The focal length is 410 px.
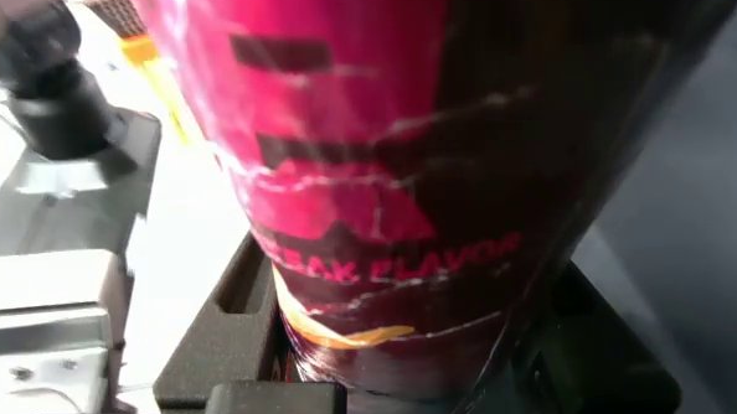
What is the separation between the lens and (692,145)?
22.9 centimetres

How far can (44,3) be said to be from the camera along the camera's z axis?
321mm

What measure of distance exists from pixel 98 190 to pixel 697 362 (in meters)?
0.46

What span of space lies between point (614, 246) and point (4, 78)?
0.45 metres

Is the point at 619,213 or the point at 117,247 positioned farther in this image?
the point at 117,247

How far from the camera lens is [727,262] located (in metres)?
0.18

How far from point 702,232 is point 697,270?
24 millimetres

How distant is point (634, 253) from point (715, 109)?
5.26 inches

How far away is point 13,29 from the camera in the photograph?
305mm

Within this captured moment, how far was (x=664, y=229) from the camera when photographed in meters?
0.19

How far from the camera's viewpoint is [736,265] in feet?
0.58

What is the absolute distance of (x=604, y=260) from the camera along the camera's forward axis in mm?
187

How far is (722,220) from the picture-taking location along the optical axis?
194 millimetres

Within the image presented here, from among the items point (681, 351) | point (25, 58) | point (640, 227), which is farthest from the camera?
point (25, 58)

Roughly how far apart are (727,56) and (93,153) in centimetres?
52.9

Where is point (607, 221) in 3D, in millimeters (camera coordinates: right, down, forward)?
(118, 7, 201)

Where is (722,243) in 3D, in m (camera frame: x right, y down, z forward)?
(0.162, 0.017, 0.186)

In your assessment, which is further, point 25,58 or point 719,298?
point 25,58

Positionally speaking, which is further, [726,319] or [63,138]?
[63,138]

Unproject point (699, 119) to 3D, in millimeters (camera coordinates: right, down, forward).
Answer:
(198, -53, 243)

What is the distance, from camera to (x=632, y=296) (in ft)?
0.57

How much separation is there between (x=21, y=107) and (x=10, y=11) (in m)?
0.09

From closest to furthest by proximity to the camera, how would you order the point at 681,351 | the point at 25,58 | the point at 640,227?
the point at 681,351 < the point at 640,227 < the point at 25,58
